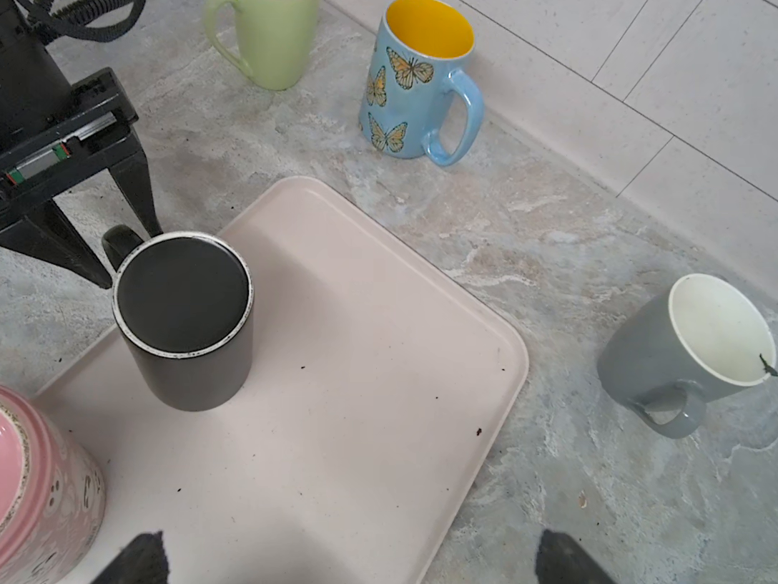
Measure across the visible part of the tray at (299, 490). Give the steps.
Physical size ≈ 28.2 cm
Edges: (55, 377), (425, 571)
Apparent size = √((425 − 55)² + (571 − 377)²) = 418 px
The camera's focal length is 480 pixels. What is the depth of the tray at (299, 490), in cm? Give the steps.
Distance from the camera = focal length × physical size / apparent size = 480 × 28.2 / 418 = 32.4 cm
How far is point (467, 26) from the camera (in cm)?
43.8
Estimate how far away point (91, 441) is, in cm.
32.4
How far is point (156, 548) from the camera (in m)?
0.090
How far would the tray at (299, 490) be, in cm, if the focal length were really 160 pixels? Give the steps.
Distance from the camera = focal length × physical size / apparent size = 160 × 28.2 / 418 = 10.8 cm
